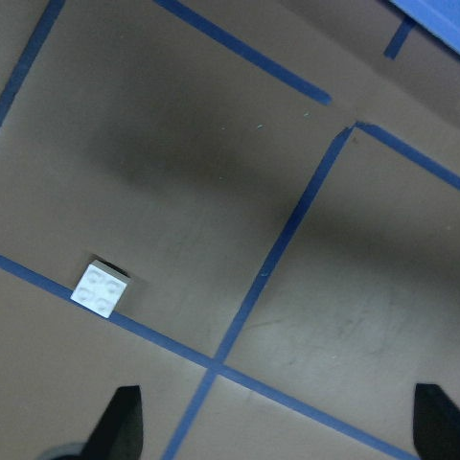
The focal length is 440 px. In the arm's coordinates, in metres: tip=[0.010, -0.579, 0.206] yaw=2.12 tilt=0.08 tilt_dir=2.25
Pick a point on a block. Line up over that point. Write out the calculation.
Block: at (101, 287)
Going straight down, the gripper lands at: (240, 274)
Error right in the image ≈ -0.110 m
Error up in the image ≈ -0.002 m
Image right, in the arm's axes = (cos(yaw), sin(yaw)) = (cos(2.12), sin(2.12)) = (-0.522, 0.853)
Image up, in the arm's axes = (-sin(yaw), cos(yaw)) = (-0.853, -0.522)
Move = error right × image right + error up × image up = -0.110 × (-0.522, 0.853) + (-0.002) × (-0.853, -0.522) = (0.059, -0.093) m
Target = tip + move = (0.010, -0.579) + (0.059, -0.093) = (0.069, -0.672) m
Distance to move = √(0.059² + (-0.093)²) = 0.110 m
Lined up already (within 0.02 m)? 0.110 ≥ 0.02, so no
